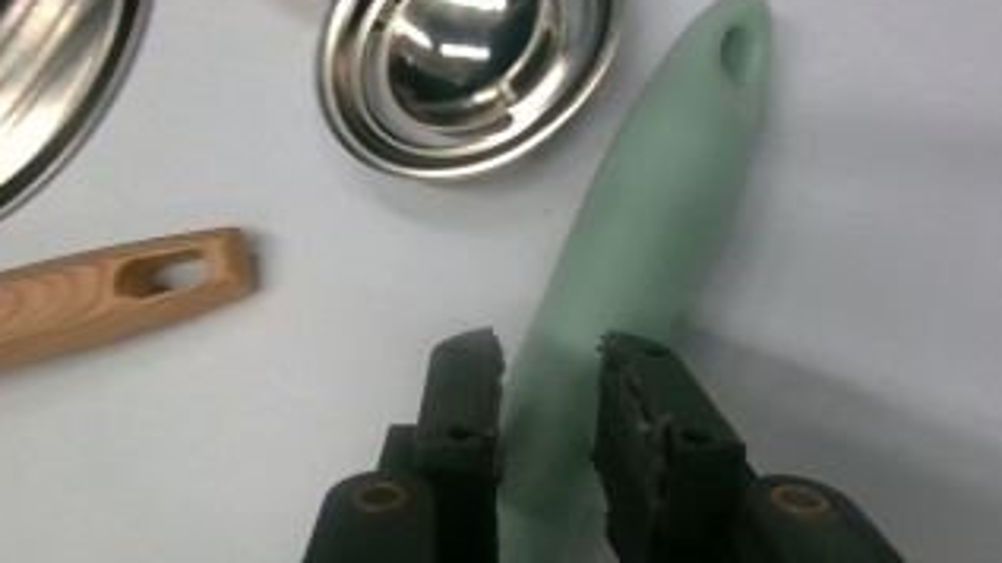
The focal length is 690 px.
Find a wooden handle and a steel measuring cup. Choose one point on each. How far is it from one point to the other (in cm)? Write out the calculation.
Wooden handle: pixel (30, 314), depth ≈ 16.1 cm
Steel measuring cup: pixel (469, 61), depth ≈ 15.1 cm
Gap in the image plane ≈ 11.7 cm
Depth gap = 16.1 − 15.1 = 1.0 cm
Straight-line distance = √(gap in the image plane² + depth gap²) = √(11.7² + 1.0²) = 11.7 cm
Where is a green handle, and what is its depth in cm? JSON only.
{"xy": [630, 279], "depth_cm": 11.0}
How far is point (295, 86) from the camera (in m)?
0.178
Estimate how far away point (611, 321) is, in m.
0.110
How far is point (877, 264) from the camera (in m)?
0.127
